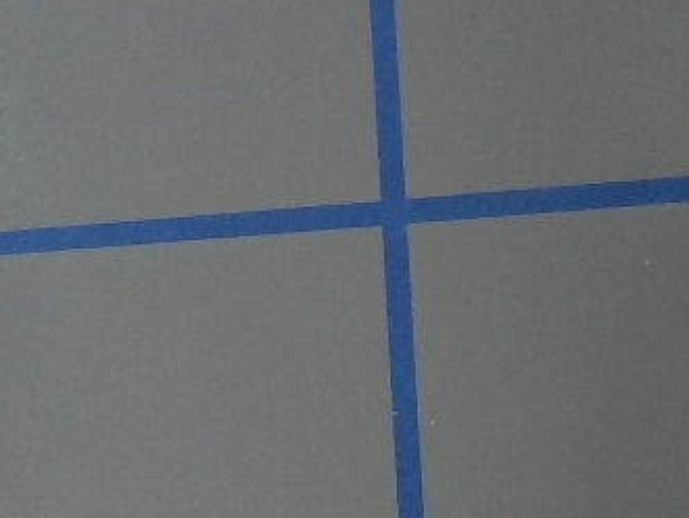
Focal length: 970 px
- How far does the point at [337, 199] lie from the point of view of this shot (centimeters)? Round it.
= 39
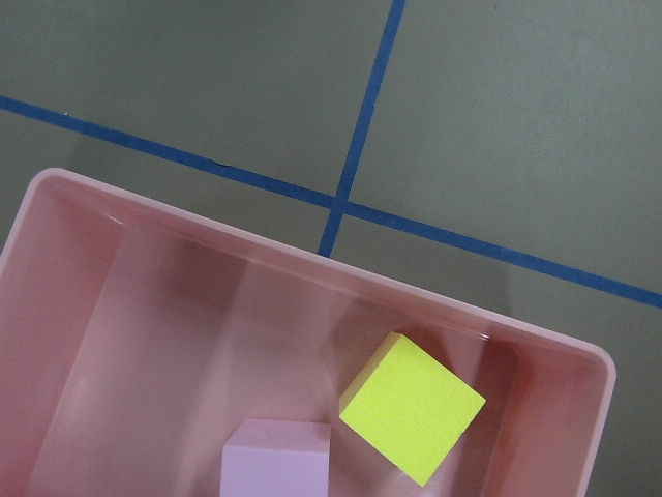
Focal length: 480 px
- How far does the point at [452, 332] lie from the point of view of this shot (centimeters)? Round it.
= 34
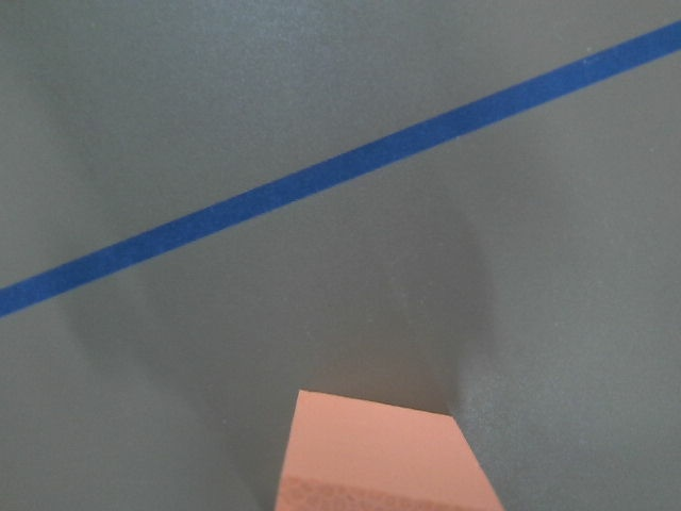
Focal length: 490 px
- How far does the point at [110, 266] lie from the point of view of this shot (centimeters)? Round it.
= 18
